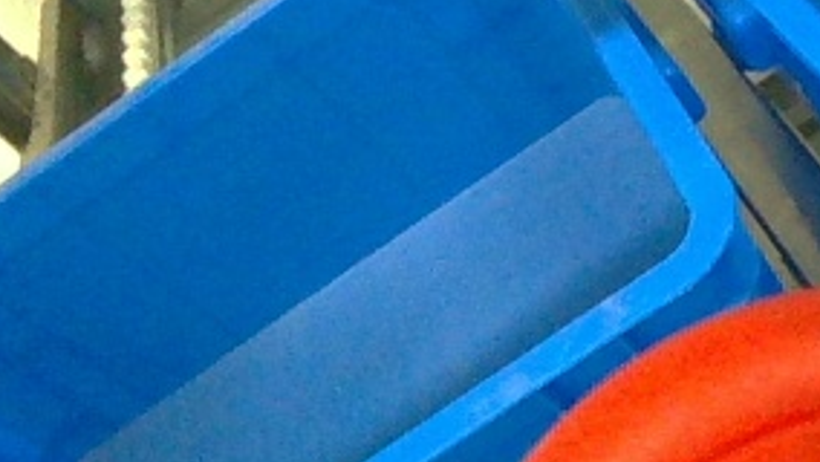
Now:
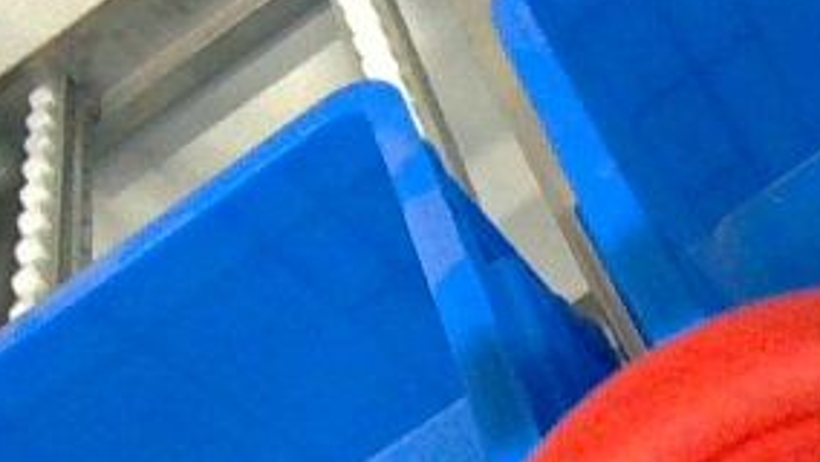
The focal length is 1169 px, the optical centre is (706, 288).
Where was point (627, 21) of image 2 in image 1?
out of view
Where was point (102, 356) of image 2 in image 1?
[265, 77]
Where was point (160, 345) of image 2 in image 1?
[308, 70]
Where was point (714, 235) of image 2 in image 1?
hidden
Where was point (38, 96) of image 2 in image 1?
out of view
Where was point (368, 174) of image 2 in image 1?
out of view
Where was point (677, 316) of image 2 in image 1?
out of view
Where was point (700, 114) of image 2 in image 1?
out of view
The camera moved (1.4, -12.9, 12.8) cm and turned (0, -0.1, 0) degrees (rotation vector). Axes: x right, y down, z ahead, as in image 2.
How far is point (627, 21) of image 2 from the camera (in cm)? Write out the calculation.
In image 1: out of view, so can't triangulate
Depth: about 43.5 cm
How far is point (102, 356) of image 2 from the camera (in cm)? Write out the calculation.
In image 1: (265, 77)
Lens distortion: small
Without the rotation = (265, 77) rotated by (0, 0.1, 0) degrees = (267, 77)
Shift in y = 77 - 356 = -279 px
Pixels from centre = 77 - 288 = -211 px
Depth = (focal length * move down - pixels from centre * move ahead) / shift = (1169 * (-12.9) - (-211) * 12.8) / (-279) = (-15080.1 - (-2700.8)) / (-279) = -12379.3 / (-279) = 44.4 cm
